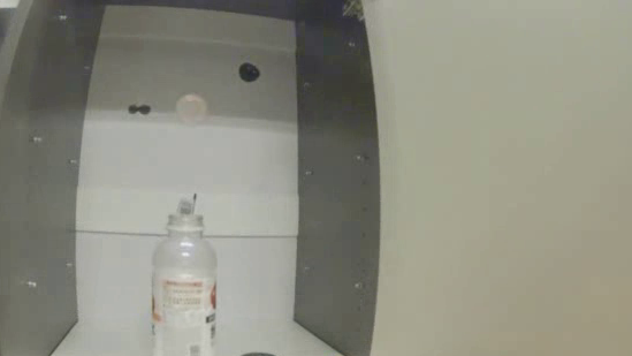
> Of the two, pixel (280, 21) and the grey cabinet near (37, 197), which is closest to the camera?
the grey cabinet near (37, 197)
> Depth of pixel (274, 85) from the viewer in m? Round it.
0.64 m
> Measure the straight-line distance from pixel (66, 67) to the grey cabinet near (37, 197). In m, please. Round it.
0.20 m
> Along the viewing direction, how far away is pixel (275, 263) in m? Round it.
0.58 m
